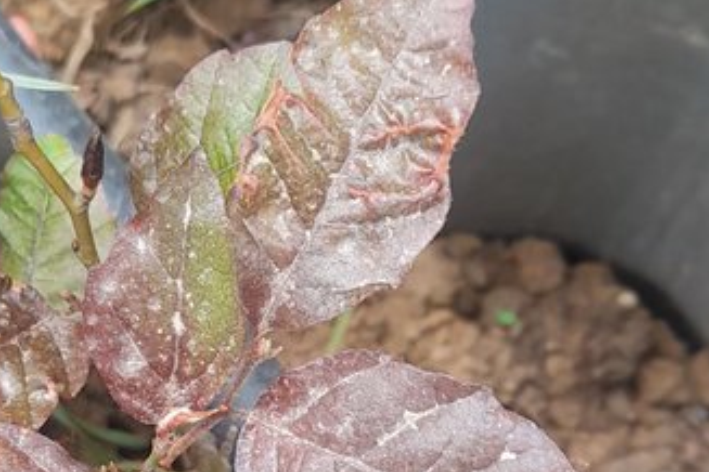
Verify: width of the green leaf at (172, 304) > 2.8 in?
No
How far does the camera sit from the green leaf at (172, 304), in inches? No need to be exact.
By my estimate, the green leaf at (172, 304) is 16 in from the camera.
